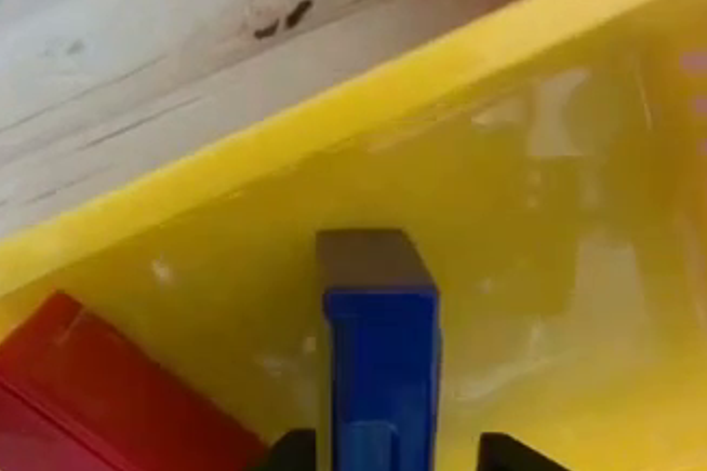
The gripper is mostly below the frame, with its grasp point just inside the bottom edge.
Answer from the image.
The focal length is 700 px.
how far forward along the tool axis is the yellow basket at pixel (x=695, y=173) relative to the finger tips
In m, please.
about 0.027 m

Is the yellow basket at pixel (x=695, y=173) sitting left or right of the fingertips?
right

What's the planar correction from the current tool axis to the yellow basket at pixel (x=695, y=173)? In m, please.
right: 0.052 m; up: 0.040 m

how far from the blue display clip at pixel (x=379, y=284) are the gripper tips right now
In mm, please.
about 32 mm

